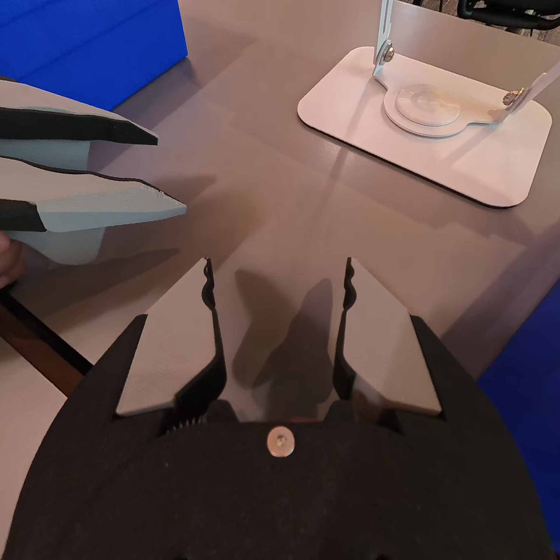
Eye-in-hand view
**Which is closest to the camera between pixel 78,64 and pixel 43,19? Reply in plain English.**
Pixel 43,19 is in front.

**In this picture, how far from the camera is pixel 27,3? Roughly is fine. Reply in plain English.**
16 cm from the camera.

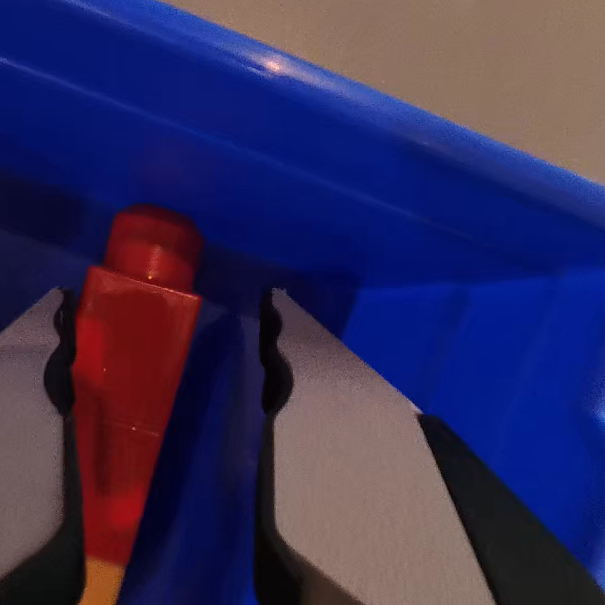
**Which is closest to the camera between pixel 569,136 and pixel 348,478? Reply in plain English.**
Pixel 348,478 is in front.

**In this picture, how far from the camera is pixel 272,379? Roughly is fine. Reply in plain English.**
11 cm from the camera.

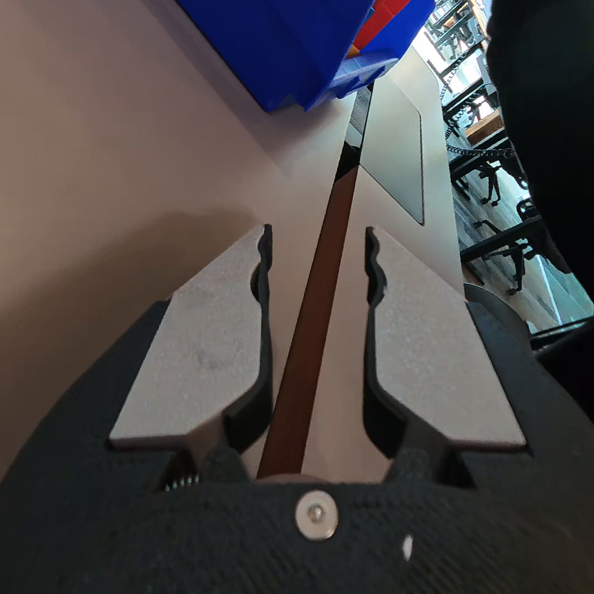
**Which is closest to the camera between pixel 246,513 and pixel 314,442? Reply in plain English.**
Pixel 246,513 is in front.

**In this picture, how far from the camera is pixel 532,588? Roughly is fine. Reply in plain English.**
5 cm from the camera.

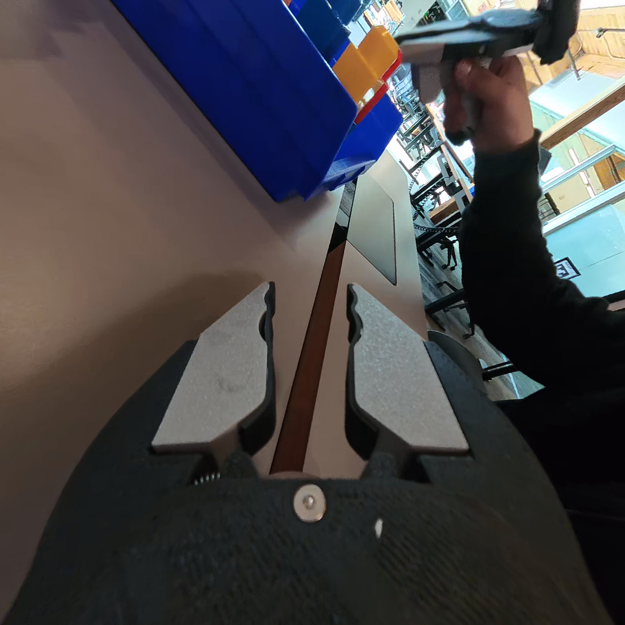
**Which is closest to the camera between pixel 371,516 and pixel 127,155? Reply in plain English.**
Pixel 371,516 is in front.

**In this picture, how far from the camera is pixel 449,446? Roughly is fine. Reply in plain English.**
6 cm from the camera.

